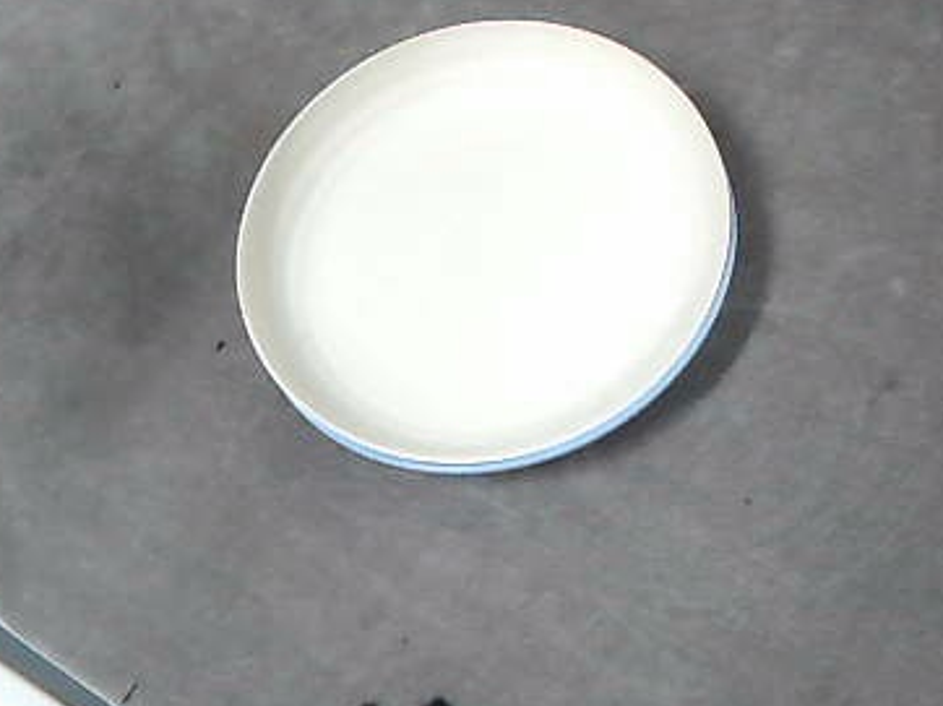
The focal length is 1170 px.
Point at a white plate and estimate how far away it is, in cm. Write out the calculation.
Position in the image: (491, 227)
Endpoints: (261, 358), (709, 134)
Size in the image = sqrt((709 - 261)**2 + (358 - 134)**2) = 501 px
True size ~ 20.0 cm
Depth = focal length * true size / size in the image = 1170 * 20.0 / 501 = 46.7 cm
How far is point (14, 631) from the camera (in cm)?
49.2
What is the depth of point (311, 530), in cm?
47.5
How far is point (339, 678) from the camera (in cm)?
44.5
